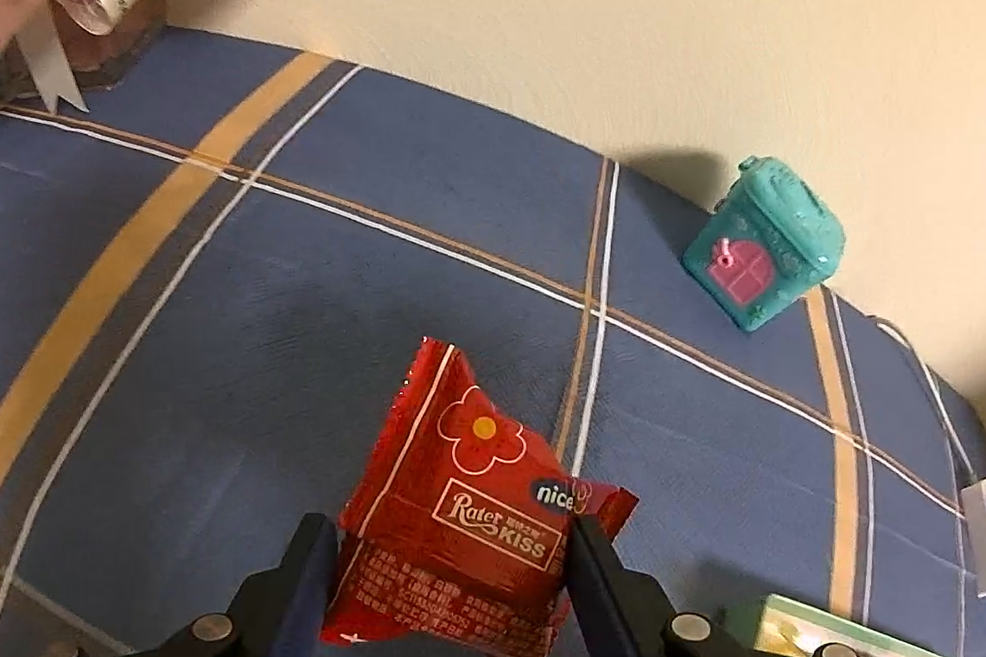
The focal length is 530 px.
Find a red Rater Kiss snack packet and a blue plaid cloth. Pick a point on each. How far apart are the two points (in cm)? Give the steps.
Red Rater Kiss snack packet: pixel (466, 532), depth: about 10.8 cm
Blue plaid cloth: pixel (145, 360), depth: about 20.0 cm
Difference across the image: about 13.8 cm
Depth difference = 20.0 - 10.8 = 9.2 cm
Distance = sqrt(difference across the image^2 + depth difference^2) = sqrt(13.8^2 + 9.2^2) = 16.6 cm
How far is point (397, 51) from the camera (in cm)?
32.5
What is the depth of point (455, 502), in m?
0.11
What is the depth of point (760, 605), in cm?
19.2
